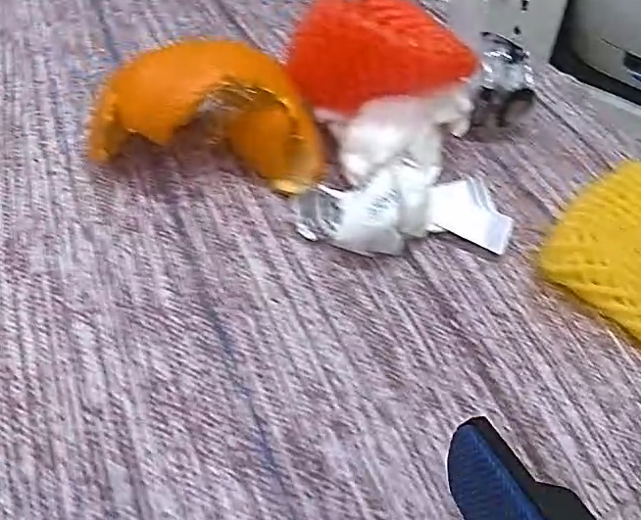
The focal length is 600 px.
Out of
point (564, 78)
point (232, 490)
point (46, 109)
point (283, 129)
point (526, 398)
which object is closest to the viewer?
point (232, 490)

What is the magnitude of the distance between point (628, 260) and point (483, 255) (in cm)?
6.6

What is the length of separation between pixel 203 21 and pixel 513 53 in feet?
0.649

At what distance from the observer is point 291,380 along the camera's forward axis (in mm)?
191

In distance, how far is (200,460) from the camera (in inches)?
6.54

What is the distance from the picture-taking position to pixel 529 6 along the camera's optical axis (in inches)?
23.05

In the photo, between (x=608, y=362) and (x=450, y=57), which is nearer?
(x=608, y=362)

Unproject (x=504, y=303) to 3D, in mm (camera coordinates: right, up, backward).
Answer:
(73, -17, -230)

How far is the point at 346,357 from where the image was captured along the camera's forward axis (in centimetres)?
20.1

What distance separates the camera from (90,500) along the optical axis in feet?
0.493

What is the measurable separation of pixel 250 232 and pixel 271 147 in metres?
0.037

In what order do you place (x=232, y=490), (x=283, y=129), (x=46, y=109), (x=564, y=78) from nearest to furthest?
(x=232, y=490) < (x=283, y=129) < (x=46, y=109) < (x=564, y=78)

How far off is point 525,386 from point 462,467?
102mm

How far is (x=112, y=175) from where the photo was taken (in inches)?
9.69

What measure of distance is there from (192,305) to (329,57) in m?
0.115

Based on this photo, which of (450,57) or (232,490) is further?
(450,57)

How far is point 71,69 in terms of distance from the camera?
0.307m

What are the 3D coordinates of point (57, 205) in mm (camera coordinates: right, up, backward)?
(-107, 23, -229)

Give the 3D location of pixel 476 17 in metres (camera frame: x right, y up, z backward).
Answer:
(0.088, 0.128, -0.298)

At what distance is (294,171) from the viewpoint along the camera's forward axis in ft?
0.806

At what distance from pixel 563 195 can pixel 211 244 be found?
0.179 meters

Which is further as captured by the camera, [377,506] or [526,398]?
[526,398]

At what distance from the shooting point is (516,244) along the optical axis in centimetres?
25.6
